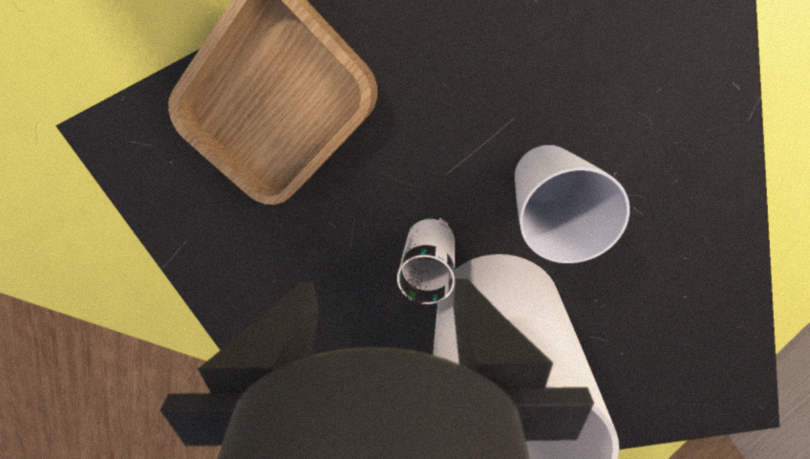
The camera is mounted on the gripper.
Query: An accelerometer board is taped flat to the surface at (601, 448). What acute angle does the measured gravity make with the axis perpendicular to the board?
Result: about 90 deg
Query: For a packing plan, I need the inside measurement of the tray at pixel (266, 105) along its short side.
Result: about 8.4 centimetres
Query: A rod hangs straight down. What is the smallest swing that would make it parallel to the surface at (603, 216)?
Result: about 5 deg
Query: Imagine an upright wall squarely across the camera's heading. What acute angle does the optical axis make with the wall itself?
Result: about 26 deg
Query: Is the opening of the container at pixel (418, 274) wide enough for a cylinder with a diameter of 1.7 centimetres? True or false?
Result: true
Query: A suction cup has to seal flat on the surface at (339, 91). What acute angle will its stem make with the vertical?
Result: about 0 deg
